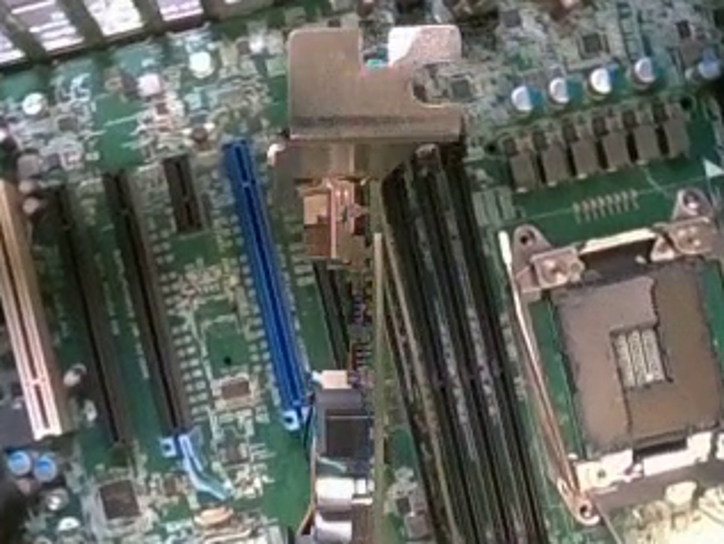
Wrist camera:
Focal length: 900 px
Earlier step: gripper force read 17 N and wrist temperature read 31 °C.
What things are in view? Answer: A green motherboard with expansion slots, memory slots, a CPU socket, capacitors, and a card with a metal bracket.
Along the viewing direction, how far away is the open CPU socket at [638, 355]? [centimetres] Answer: 30.9
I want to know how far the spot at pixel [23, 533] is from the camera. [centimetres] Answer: 29.0
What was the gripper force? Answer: 17 N
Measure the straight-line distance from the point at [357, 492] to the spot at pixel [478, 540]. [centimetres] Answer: 16.7
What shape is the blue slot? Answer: It is long, narrow and straight.
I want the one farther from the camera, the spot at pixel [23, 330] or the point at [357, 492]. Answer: spot at pixel [23, 330]
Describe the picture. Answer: It is a close view from above of a green computer motherboard, with an upright card and its metal bracket in the middle.
